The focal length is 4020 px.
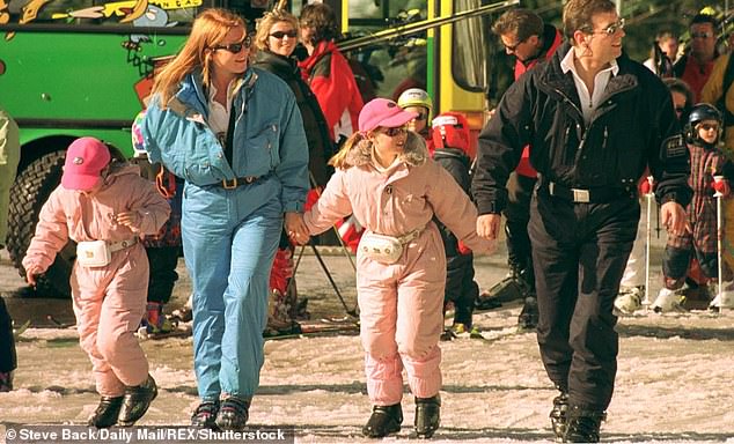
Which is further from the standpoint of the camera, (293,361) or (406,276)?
(293,361)

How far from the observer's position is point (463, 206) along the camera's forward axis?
17609mm

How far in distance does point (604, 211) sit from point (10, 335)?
3.80m

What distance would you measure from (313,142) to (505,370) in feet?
7.16

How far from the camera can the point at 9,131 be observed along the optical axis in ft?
61.8

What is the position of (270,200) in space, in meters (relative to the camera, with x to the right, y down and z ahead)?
(-0.42, -0.09, 17.64)

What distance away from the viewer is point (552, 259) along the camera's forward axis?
1734 centimetres

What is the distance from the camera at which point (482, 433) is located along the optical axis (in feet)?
58.7

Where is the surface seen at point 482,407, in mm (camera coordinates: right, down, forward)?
(557, 898, 19453)

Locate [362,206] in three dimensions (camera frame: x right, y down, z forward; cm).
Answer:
(-2, -7, 1756)

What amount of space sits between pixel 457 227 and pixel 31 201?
10699mm

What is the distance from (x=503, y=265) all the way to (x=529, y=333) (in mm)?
8242

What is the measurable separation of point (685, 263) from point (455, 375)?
602 centimetres

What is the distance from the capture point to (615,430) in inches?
707

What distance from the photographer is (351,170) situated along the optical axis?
17.6 meters

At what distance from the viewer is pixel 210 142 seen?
685 inches

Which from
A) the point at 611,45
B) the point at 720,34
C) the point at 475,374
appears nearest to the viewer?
the point at 611,45

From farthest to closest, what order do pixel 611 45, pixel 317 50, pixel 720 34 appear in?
pixel 720 34, pixel 317 50, pixel 611 45

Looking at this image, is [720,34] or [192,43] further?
[720,34]

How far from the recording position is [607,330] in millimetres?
17047

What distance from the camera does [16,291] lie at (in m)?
29.8

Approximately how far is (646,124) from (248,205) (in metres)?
1.83

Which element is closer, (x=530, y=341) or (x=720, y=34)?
(x=530, y=341)
